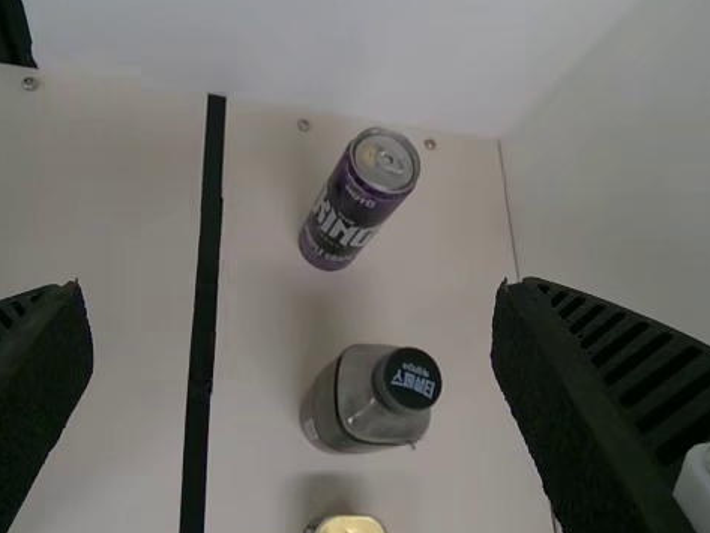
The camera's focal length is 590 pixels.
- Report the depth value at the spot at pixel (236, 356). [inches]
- 19.3 inches
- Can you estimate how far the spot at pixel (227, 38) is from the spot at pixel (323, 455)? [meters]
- 0.366 meters
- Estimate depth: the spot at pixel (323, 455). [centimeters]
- 48.3 centimeters
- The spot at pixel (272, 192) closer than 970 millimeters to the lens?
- yep
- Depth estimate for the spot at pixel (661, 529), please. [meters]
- 0.062 meters
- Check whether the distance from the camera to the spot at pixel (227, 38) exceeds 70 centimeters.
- nope
